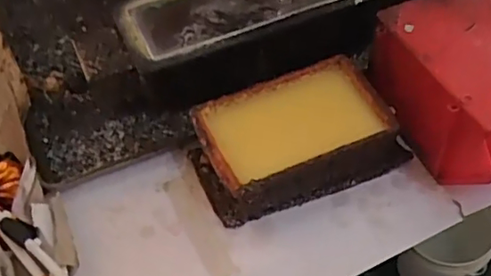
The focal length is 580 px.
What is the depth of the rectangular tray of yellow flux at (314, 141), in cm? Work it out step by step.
Edge pixels: (197, 177), (389, 109)
Real size ≈ 23.3 cm
Apparent size = √((389 - 197)² + (177 - 109)²) = 204 px
Distance from the camera = focal length × real size / apparent size = 580 × 23.3 / 204 = 66.2 cm
